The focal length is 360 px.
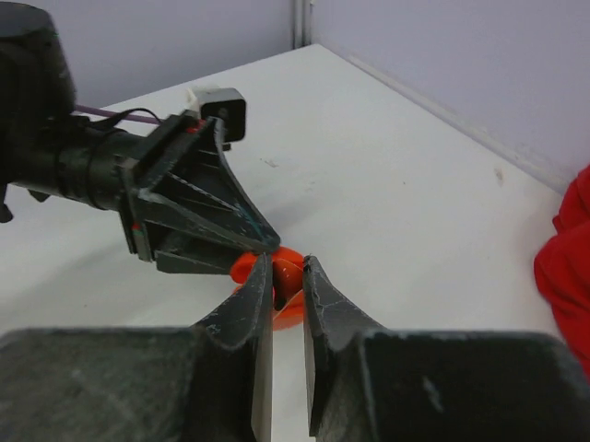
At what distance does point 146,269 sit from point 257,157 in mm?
206

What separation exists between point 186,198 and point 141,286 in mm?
179

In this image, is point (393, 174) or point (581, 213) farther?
point (393, 174)

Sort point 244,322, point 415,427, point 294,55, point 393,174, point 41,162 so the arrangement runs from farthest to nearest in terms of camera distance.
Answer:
point 294,55 → point 393,174 → point 41,162 → point 244,322 → point 415,427

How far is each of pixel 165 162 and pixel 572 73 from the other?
16.56 inches

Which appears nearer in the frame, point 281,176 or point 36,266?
point 36,266

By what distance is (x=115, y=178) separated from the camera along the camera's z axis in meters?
0.227

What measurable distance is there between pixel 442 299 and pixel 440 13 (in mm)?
376

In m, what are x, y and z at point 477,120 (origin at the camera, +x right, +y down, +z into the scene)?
(0.252, -0.141, 0.494)

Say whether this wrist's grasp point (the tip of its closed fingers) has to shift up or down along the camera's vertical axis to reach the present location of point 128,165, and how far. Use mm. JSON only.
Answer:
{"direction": "up", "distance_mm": 48}

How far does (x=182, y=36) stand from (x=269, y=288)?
0.636m

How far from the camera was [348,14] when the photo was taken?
2.005ft

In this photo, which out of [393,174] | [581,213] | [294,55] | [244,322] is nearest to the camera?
[244,322]

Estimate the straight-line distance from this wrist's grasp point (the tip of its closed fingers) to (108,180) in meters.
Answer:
0.148

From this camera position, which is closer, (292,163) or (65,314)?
(65,314)

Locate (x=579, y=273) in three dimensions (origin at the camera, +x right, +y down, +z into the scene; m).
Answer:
(0.246, 0.045, 0.307)

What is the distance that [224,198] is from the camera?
0.223 m

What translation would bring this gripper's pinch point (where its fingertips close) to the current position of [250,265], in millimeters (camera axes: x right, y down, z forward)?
(-23, 7, 51)

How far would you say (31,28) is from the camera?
194mm

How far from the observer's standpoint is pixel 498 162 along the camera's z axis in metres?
0.474

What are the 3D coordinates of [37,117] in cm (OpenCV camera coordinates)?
(-15.8, -6.4, 21.8)

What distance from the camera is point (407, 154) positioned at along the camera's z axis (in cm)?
48.6

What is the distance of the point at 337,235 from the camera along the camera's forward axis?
39.5cm

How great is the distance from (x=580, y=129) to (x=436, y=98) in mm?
196

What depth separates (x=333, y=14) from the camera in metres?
0.642

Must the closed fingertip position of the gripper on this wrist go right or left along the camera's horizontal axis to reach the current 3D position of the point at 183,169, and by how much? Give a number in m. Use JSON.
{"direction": "left", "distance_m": 0.068}

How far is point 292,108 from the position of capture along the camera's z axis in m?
0.560
